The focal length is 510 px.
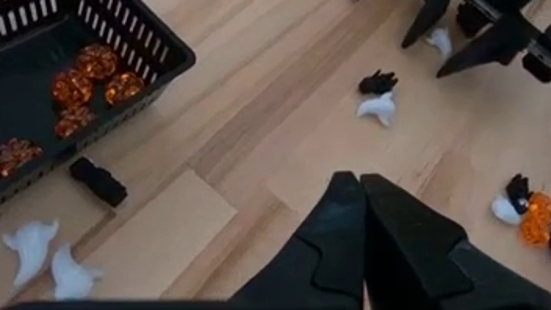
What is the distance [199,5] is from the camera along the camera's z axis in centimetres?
38.6

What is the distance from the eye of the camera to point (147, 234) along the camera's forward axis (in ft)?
0.991

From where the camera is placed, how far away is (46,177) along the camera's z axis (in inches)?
11.75

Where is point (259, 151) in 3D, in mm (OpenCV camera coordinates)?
(-10, -3, 348)

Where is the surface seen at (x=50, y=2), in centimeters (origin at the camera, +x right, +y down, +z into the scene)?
(-14.1, -9.7, 32.5)

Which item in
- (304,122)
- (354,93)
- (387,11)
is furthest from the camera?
(387,11)

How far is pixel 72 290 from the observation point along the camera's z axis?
0.271 metres

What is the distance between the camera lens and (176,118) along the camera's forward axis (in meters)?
0.339

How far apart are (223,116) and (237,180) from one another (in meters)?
0.047

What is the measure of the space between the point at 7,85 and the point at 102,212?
0.097m

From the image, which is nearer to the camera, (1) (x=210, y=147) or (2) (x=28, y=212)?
(2) (x=28, y=212)

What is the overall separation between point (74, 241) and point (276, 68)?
0.183 metres

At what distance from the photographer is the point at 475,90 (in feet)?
1.456

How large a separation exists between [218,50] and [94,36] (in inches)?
3.29

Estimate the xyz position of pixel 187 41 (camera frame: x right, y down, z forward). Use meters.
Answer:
(-0.063, -0.082, 0.369)

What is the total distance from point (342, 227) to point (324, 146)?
0.290 metres

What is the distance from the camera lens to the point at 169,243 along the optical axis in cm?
30.3

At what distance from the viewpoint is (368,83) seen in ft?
1.298

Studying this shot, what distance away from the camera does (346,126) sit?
38.0cm

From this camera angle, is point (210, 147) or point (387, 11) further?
point (387, 11)

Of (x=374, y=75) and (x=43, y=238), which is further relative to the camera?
(x=374, y=75)

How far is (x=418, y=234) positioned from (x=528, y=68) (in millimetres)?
427

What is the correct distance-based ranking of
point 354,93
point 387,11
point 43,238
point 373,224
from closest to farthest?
1. point 373,224
2. point 43,238
3. point 354,93
4. point 387,11
